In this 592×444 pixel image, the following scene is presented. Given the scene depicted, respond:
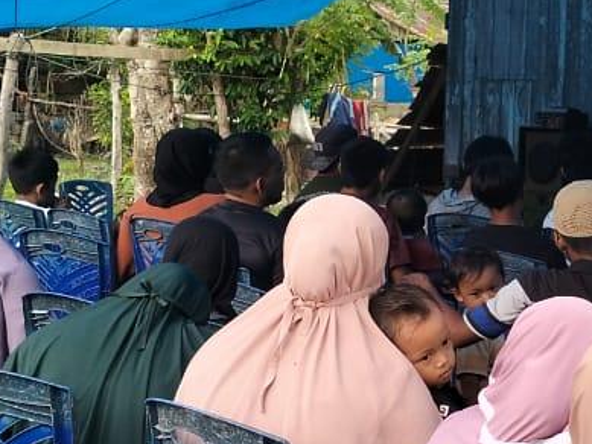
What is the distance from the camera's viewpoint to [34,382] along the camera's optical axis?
2.98 metres

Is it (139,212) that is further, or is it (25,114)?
(25,114)

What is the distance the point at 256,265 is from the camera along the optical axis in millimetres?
4918

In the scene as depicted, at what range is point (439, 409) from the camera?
10.1ft

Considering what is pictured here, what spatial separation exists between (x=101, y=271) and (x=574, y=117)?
4.19 m

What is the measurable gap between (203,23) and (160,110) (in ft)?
17.3

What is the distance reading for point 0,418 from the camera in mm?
3086

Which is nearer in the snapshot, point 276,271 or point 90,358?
point 90,358

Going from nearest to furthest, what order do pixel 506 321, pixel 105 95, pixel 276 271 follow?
pixel 506 321
pixel 276 271
pixel 105 95

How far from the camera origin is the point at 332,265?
121 inches

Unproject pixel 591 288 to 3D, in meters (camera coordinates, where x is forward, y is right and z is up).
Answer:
(3.84, 0.83, -0.19)

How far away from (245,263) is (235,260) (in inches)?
36.0

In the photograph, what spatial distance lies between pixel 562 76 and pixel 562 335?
7191mm

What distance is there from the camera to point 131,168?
17.3 m

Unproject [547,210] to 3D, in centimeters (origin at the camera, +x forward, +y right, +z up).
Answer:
(710, 130, 6)

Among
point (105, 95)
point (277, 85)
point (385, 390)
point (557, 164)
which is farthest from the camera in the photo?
point (105, 95)

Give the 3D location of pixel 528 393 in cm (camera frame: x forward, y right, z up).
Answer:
(239, 41, -30)

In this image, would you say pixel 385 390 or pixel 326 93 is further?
pixel 326 93

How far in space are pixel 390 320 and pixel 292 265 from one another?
0.83 feet

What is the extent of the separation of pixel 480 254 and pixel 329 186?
233cm

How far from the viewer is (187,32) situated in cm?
1501

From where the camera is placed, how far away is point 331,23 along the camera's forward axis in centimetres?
1474

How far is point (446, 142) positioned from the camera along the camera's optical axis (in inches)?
394
